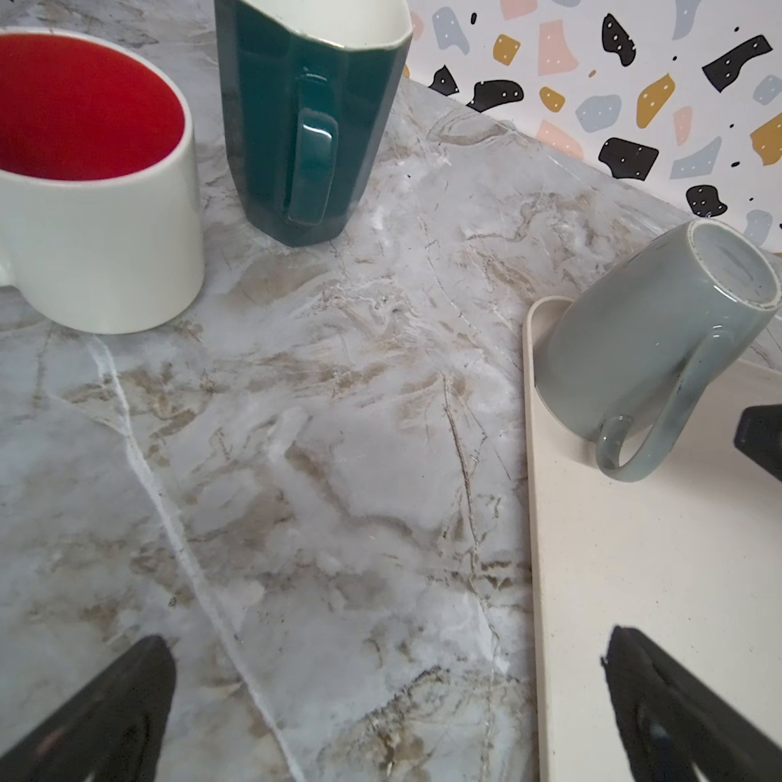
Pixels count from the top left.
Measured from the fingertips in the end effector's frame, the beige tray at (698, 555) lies 172 millimeters right, 93 millimeters down and 122 millimeters forward.
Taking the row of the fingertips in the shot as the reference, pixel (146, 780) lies below it.
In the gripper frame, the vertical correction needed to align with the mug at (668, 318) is 32 millimeters up.
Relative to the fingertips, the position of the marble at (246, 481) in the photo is higher.
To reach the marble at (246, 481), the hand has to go left.
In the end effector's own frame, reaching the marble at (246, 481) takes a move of 66 millimeters left, 28 millimeters down and 99 millimeters forward.
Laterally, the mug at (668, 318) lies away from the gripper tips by 123 millimeters right.
